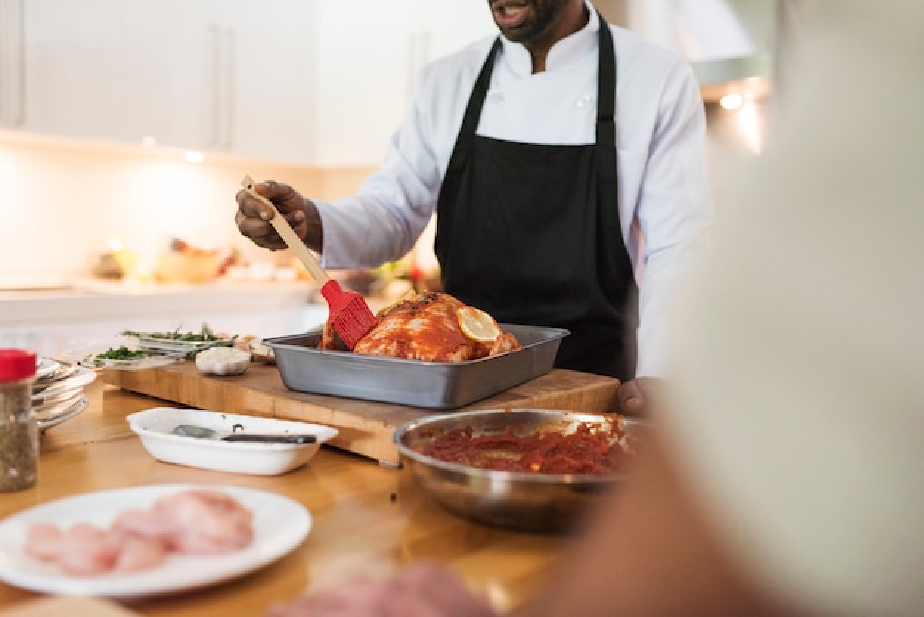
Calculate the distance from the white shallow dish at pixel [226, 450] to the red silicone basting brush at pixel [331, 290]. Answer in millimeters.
409 millimeters

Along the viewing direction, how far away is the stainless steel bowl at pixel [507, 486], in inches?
50 inches

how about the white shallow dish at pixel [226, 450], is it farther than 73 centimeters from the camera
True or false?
True

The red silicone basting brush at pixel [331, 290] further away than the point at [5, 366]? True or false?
True

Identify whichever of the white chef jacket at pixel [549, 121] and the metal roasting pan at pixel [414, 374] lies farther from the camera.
The white chef jacket

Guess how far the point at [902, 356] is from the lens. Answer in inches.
36 inches

